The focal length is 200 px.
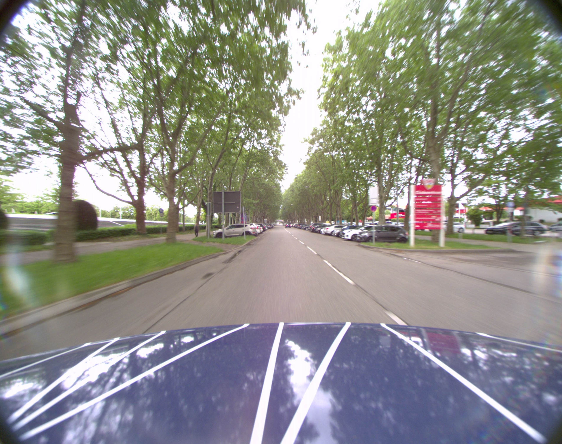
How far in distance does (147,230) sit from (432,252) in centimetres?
2660

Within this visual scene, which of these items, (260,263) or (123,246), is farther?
(123,246)

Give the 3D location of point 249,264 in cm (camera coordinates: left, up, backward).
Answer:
(136, -167, -822)

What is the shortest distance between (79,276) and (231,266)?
166 inches

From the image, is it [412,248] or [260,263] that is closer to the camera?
[260,263]

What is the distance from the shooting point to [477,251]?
10.7 m

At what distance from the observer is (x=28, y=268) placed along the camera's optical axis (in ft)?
22.6

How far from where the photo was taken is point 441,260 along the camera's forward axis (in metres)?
8.85

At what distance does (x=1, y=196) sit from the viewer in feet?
94.6

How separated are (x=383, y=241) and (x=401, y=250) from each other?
384cm

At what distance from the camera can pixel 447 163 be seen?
1179 inches

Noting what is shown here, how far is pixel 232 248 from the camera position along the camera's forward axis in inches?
500

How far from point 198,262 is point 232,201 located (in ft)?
33.4

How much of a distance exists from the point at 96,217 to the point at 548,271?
1070 inches

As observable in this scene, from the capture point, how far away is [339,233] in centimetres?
2229

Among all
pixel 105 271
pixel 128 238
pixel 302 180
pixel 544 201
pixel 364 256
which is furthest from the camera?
pixel 302 180

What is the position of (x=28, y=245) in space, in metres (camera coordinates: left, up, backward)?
(15.19, -1.27, -11.83)

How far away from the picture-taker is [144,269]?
628cm

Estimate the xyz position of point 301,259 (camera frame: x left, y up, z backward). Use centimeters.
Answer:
(-89, -159, -887)

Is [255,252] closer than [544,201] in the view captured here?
Yes

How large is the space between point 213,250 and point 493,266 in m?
12.5

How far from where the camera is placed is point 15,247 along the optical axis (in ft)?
37.3

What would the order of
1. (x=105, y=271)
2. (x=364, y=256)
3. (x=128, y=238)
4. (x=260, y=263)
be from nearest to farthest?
1. (x=105, y=271)
2. (x=260, y=263)
3. (x=364, y=256)
4. (x=128, y=238)
